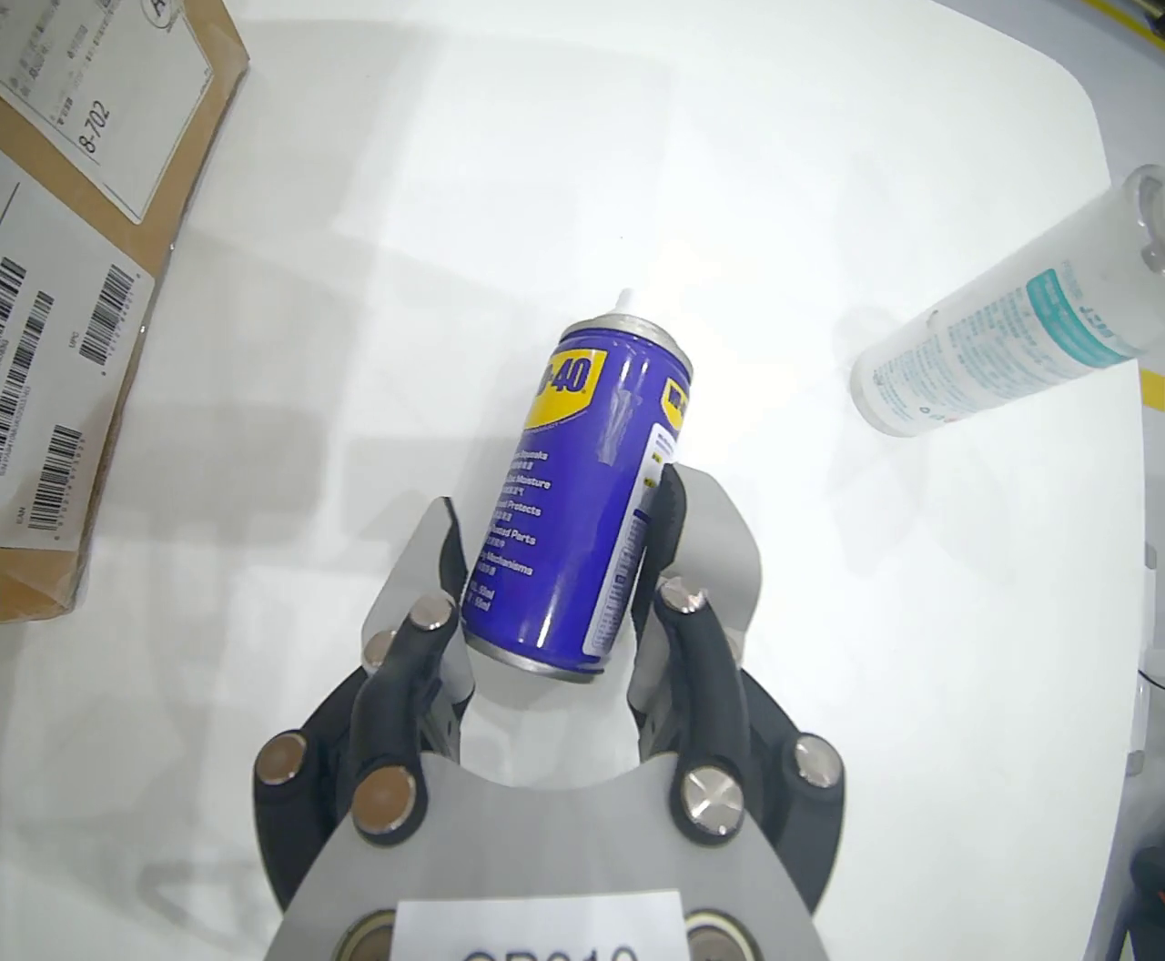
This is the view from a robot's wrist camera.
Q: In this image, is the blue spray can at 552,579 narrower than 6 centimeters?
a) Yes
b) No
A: a
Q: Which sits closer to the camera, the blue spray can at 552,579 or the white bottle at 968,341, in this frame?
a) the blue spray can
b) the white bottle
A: a
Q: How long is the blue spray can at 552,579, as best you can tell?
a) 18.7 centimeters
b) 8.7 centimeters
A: b
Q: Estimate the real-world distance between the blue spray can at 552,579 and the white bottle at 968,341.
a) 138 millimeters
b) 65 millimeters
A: a
